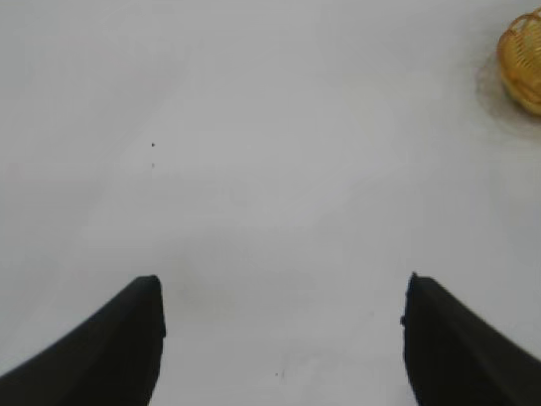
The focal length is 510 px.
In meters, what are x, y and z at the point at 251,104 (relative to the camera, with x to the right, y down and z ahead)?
(-0.016, -0.082, 0.428)

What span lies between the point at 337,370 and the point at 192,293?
0.351 ft

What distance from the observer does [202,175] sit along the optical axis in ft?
1.294

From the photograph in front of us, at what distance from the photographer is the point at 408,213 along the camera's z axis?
14.62 inches

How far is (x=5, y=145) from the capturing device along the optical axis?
1.356 ft

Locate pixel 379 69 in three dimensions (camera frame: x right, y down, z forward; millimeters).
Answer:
(96, -116, 446)

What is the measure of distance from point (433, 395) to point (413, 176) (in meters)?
0.299

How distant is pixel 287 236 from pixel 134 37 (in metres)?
0.246

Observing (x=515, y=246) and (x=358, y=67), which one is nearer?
(x=515, y=246)

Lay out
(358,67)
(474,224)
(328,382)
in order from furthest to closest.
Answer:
(358,67) → (474,224) → (328,382)

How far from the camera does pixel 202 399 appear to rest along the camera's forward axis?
0.313 metres

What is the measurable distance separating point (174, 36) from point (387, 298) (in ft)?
0.992

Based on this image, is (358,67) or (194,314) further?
(358,67)

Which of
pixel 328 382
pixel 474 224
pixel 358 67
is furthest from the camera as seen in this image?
pixel 358 67

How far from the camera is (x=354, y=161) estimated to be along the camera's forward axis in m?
0.397

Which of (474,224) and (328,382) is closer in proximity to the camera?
(328,382)

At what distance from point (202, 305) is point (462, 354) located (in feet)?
0.875

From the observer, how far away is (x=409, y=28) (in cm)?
47.1

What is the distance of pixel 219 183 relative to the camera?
39.0 centimetres

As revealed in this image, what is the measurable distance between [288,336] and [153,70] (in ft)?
0.853

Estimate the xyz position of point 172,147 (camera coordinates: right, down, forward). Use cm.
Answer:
(-7.8, -4.4, 40.8)

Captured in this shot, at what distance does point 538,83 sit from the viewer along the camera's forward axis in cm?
41.1

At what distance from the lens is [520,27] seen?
41.2 cm
